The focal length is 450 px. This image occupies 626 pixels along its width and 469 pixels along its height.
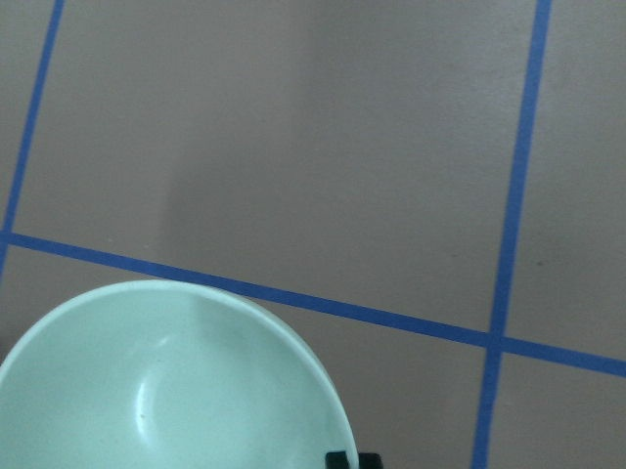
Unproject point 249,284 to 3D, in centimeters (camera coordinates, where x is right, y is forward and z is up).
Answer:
(-4.7, 33.4, -3.9)

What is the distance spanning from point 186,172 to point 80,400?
0.666 feet

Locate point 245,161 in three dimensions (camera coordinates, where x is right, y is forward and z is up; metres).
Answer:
(-0.052, 0.347, 0.055)

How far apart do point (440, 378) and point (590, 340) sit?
9.7cm

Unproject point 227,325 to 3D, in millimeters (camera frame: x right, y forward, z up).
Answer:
(-37, 194, -40)

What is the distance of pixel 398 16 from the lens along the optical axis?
337mm

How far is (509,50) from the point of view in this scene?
1.043 ft

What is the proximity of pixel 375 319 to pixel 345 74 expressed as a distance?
0.182 m

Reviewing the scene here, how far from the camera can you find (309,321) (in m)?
0.323

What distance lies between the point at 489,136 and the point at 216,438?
0.256 meters

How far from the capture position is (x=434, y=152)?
32.0 centimetres

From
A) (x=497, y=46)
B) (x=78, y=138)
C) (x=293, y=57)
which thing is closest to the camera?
(x=497, y=46)

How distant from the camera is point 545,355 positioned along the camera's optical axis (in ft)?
0.953

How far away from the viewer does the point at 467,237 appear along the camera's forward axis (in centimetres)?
30.9

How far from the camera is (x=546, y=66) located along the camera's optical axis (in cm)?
31.2

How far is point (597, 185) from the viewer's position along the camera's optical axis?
29.6 centimetres

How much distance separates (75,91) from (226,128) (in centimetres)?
14.3

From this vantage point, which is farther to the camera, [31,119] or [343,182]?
[31,119]

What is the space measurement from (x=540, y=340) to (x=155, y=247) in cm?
28.4

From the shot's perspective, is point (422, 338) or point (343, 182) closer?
point (422, 338)

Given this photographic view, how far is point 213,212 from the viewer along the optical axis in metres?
0.347

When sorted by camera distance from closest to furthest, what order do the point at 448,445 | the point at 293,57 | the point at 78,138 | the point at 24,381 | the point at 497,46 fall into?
the point at 24,381 < the point at 448,445 < the point at 497,46 < the point at 293,57 < the point at 78,138

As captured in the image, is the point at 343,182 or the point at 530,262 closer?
the point at 530,262
